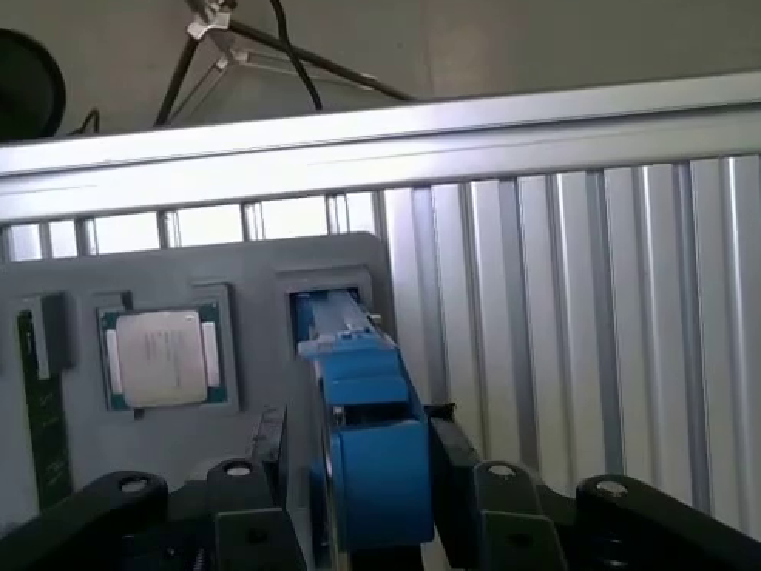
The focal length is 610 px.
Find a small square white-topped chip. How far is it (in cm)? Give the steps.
Pixel: (161, 354)
Opposite edges: (157, 313), (165, 405)
Apparent span = sqrt((165 - 157)^2 + (405 - 313)^2) = 92 px
True span ≈ 4.2 cm
Depth = focal length * true span / apparent span = 610 * 4.2 / 92 = 27.8 cm
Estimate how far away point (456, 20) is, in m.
1.056
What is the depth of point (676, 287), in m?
0.280
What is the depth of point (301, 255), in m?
0.275
